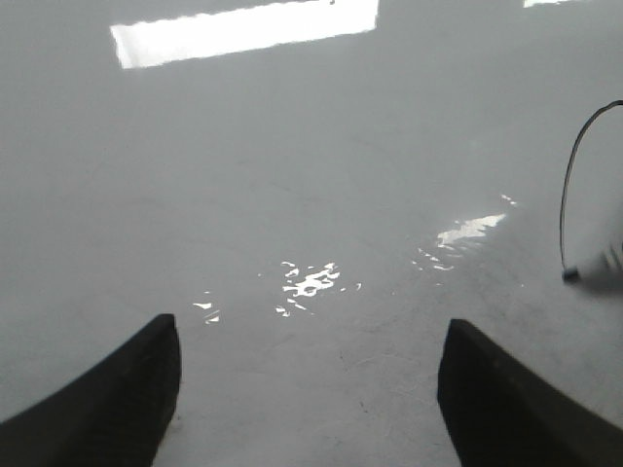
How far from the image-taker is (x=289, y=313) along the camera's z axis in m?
0.209

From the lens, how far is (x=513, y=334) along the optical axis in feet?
0.783

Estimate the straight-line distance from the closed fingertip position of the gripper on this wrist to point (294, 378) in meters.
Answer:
0.098

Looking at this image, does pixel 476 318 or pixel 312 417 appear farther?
pixel 476 318

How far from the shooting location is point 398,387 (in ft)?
0.718

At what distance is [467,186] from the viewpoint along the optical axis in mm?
240

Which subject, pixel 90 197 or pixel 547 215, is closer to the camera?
pixel 90 197

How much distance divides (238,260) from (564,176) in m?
0.177

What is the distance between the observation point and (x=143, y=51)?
201mm

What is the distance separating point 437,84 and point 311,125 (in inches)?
2.78

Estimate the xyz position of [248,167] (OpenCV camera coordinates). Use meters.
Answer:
(-0.028, -0.020, 0.210)

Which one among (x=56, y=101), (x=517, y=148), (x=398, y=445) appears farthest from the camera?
(x=517, y=148)

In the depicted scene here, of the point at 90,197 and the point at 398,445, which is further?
the point at 398,445

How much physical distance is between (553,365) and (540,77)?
15.0cm

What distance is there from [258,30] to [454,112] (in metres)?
0.104

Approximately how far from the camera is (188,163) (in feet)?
0.667

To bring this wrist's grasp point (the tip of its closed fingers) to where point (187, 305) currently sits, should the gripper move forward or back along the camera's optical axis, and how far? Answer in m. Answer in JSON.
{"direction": "forward", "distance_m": 0.081}

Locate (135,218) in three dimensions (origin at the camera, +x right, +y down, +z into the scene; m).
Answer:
(-0.071, 0.002, 0.195)

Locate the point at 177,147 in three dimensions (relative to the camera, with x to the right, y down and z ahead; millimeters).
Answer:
(-57, -28, 203)

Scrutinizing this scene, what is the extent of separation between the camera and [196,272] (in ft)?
0.655

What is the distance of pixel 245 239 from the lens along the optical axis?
20.7 cm

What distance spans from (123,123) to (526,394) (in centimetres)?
17.5

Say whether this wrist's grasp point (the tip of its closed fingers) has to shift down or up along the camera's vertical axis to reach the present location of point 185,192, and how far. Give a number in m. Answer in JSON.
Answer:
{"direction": "up", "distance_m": 0.042}

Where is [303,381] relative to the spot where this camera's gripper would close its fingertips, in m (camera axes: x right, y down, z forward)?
(-0.003, 0.039, 0.091)

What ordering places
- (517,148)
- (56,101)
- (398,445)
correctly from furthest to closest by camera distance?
(517,148)
(398,445)
(56,101)

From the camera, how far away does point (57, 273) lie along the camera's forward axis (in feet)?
0.608

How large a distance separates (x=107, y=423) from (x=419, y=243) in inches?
6.97
